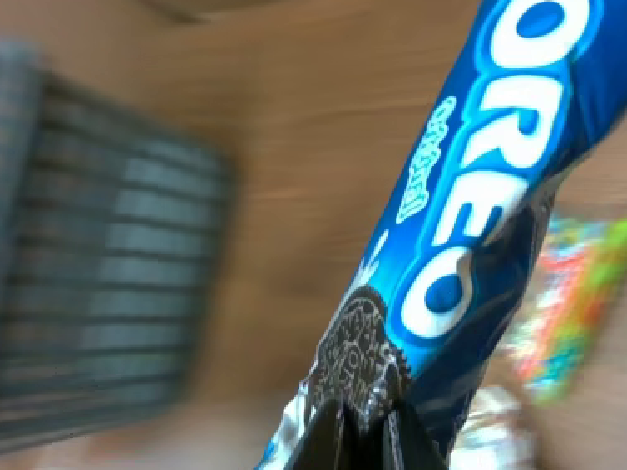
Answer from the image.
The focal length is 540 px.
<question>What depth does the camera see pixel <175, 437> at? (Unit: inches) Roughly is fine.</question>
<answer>29 inches</answer>
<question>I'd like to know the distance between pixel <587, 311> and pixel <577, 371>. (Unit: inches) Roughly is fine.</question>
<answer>2 inches</answer>
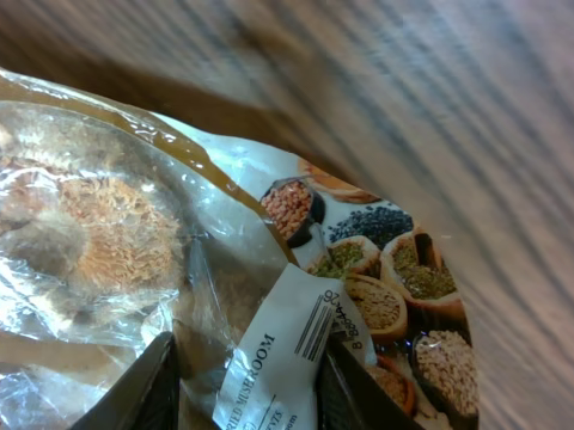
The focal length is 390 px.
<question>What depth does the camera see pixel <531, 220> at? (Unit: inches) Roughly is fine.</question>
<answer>4 inches</answer>
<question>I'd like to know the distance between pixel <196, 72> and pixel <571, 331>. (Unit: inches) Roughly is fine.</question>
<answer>5 inches</answer>
